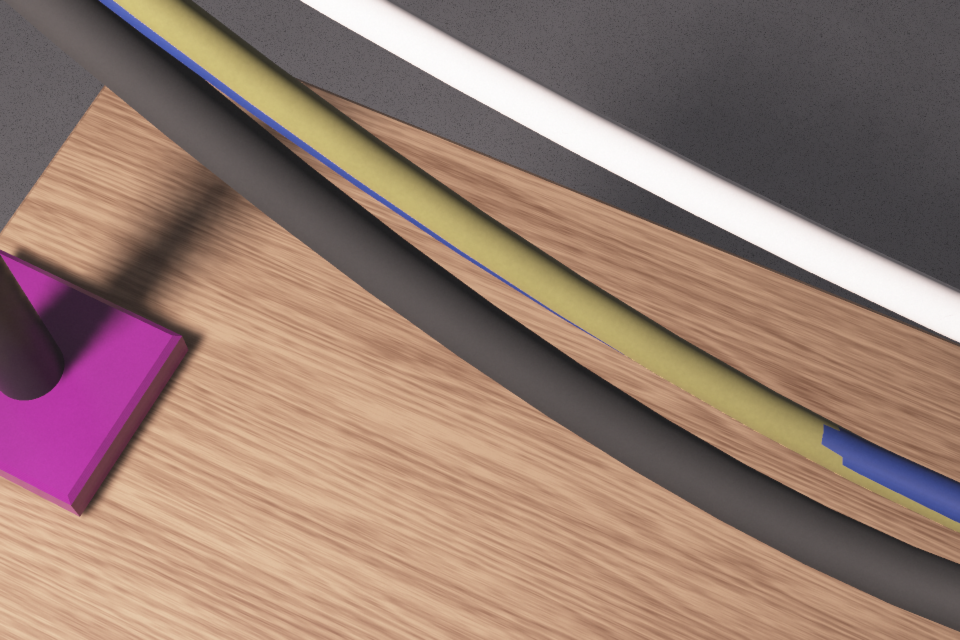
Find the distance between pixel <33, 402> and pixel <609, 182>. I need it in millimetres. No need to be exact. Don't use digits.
One thousand eighty-two millimetres
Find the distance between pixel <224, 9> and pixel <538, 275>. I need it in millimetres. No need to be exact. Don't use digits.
One thousand four hundred thirty-three millimetres
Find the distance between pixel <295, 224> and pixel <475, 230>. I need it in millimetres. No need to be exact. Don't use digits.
Thirty-nine millimetres
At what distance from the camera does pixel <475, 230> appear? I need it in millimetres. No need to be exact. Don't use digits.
Two hundred forty-eight millimetres
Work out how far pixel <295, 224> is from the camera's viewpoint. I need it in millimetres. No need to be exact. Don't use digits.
Two hundred seventy millimetres
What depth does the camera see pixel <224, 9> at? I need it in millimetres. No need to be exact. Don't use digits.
One thousand six hundred sixteen millimetres
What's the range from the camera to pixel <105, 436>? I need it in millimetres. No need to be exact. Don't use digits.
Four hundred seventy-four millimetres
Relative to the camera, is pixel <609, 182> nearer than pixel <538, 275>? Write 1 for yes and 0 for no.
0
